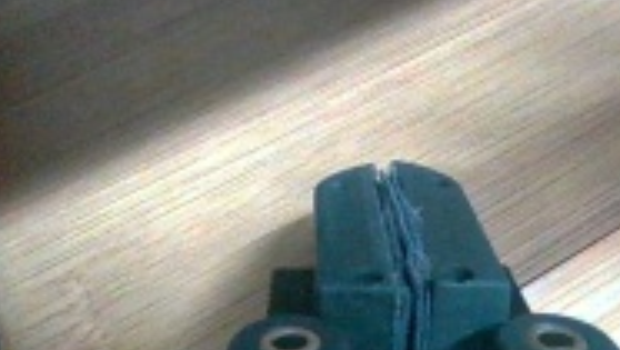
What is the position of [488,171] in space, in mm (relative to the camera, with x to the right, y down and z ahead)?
(31, 0, 125)

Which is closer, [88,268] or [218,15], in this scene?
[88,268]

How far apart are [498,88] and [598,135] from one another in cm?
2.0

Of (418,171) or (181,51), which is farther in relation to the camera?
(181,51)

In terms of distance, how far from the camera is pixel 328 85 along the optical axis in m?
0.139

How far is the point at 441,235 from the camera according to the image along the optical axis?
8.3 centimetres

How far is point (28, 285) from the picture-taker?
120mm

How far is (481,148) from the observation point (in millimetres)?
128

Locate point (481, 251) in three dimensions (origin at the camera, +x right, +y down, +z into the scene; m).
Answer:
(0.019, 0.009, 0.079)

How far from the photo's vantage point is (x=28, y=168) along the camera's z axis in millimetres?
134

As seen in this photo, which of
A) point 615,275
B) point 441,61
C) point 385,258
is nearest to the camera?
point 385,258

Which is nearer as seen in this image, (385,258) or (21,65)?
(385,258)

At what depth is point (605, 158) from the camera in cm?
12.5

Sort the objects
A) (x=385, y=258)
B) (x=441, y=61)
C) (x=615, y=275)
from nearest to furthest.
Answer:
(x=385, y=258) → (x=615, y=275) → (x=441, y=61)

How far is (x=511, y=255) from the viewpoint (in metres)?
0.116

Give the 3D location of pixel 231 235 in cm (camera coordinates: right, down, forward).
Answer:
(-1.3, 1.0, 12.2)

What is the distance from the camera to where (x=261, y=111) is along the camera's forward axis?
13.7 cm

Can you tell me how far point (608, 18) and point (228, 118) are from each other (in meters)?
0.077

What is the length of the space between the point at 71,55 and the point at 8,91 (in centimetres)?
1.5

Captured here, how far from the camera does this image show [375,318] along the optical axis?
75mm

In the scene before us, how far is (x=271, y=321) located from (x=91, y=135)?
76 millimetres

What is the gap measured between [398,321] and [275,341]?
13 millimetres
